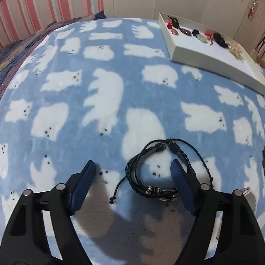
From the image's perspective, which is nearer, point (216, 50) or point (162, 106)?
point (162, 106)

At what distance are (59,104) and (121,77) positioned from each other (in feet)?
0.312

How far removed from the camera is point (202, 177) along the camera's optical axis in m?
0.124

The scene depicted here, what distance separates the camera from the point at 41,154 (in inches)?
4.76

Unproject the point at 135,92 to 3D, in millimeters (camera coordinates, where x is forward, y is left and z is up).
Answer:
(159, -3, 53)

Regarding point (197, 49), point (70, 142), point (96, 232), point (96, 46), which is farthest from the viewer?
point (197, 49)

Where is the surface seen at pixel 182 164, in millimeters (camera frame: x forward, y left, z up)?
(129, -56, -35)

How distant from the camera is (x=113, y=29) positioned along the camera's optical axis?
22.9cm

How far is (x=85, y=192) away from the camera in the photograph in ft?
0.284

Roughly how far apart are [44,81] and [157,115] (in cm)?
19.4

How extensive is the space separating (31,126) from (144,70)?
185 millimetres

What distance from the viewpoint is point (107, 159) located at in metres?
0.127

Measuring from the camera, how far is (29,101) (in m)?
0.147

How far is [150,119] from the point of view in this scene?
0.146 metres

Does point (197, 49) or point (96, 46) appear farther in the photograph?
point (197, 49)

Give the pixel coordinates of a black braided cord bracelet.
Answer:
(153, 173)

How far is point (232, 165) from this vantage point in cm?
13.0

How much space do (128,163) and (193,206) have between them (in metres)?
0.076

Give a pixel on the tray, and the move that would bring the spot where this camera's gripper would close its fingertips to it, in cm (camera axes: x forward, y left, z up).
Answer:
[214, 59], offset (3.0, -14.8, 16.3)
